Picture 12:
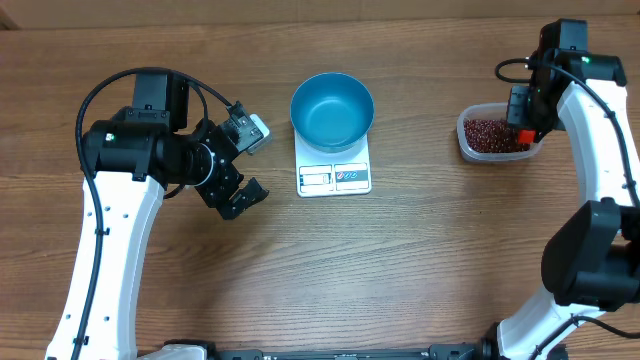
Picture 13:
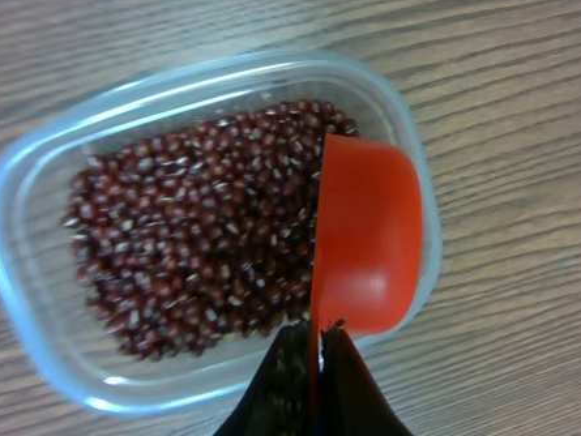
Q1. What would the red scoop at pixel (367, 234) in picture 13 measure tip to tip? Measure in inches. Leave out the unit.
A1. 2.3

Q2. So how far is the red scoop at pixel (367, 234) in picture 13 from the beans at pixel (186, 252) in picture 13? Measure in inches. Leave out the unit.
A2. 3.8

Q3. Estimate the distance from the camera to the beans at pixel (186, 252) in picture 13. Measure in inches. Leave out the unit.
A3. 7.0

